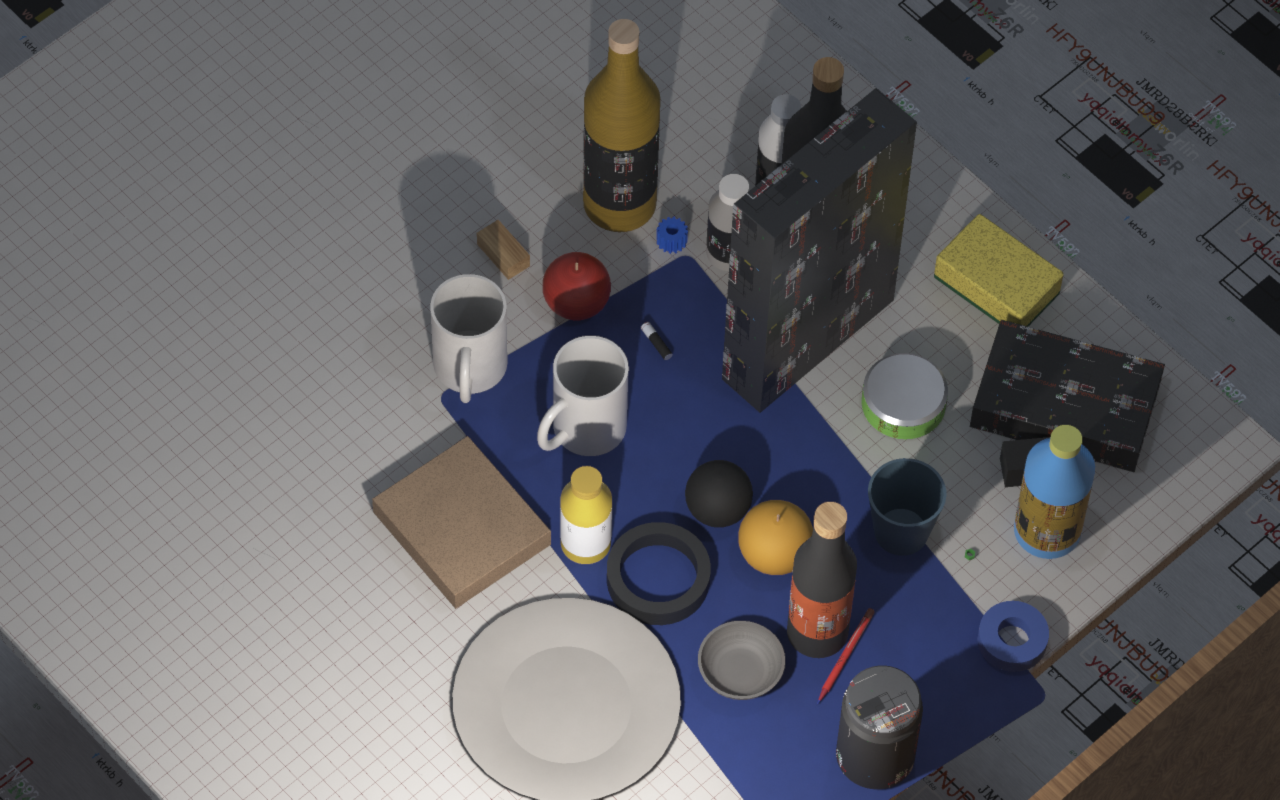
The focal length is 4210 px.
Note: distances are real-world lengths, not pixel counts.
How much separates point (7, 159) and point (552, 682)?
83.0 cm

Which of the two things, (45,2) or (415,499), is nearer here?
(415,499)

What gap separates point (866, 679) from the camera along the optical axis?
393.4 centimetres

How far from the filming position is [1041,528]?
4.097 meters

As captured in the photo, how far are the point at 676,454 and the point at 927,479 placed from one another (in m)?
0.259

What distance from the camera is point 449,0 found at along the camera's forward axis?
14.682ft

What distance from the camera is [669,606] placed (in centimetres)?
408.3

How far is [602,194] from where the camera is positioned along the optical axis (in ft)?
14.035

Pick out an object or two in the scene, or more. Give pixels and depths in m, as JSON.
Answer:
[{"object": "pen", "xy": [846, 653], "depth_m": 4.079}, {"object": "bottle", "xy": [621, 137], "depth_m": 4.180}]

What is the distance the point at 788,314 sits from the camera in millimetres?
4099

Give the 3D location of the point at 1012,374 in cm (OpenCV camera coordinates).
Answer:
(37.2, -2.5, 420.5)

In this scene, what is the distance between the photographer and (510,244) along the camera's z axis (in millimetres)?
4294

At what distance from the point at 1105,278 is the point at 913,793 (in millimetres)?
724

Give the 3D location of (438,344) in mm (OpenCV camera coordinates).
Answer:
(-200, -55, 4175)

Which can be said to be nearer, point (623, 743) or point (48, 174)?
point (623, 743)

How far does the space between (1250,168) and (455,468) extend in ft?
4.526

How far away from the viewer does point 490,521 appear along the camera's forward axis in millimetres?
4121

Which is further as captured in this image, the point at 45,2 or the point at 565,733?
the point at 45,2
